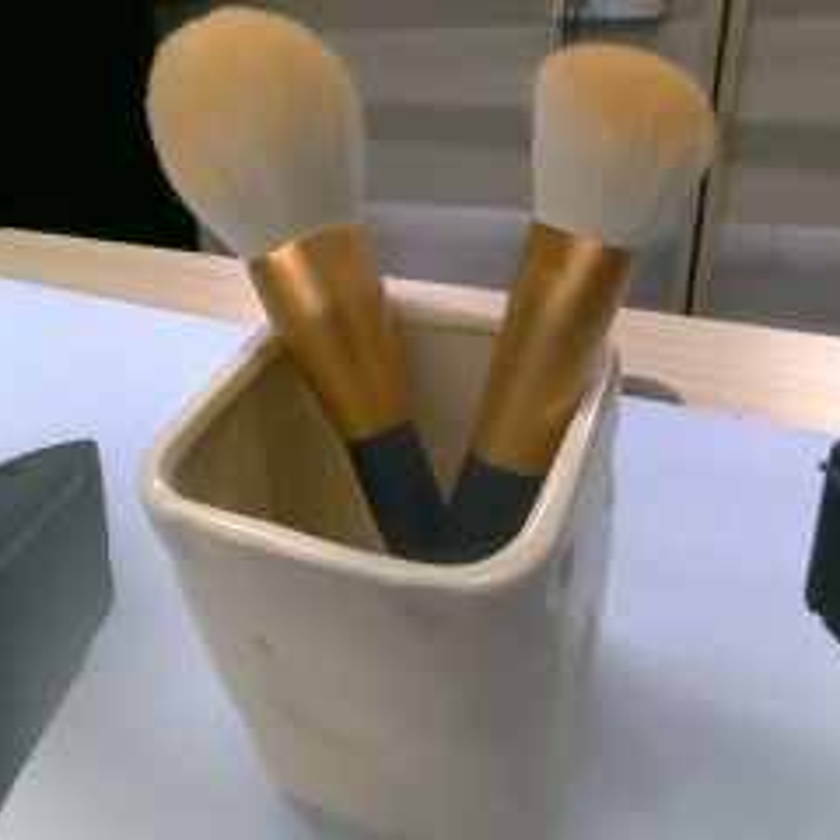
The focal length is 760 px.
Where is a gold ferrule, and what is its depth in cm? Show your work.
Position in the image: (575, 271)
Edge pixels: (509, 470), (586, 238)
Apparent span = sqrt((586 - 509)^2 + (470 - 238)^2) = 244 px
Physical span ≈ 4.6 cm
Distance = focal length * physical span / apparent span = 760 * 4.6 / 244 = 14.3 cm
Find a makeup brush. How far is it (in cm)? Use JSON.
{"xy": [250, 99], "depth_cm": 14.7}
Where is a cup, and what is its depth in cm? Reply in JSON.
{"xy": [404, 670], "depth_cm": 13.2}
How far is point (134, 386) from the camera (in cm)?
36.9
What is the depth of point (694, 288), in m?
1.44
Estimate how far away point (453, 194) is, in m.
1.50
